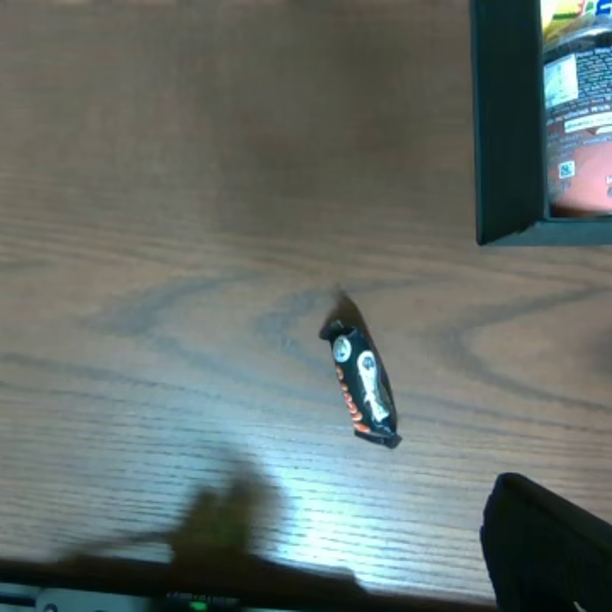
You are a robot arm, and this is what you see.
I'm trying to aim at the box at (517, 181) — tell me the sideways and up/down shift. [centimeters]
15.4 cm to the right, 0.5 cm up
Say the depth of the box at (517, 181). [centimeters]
28.7 cm
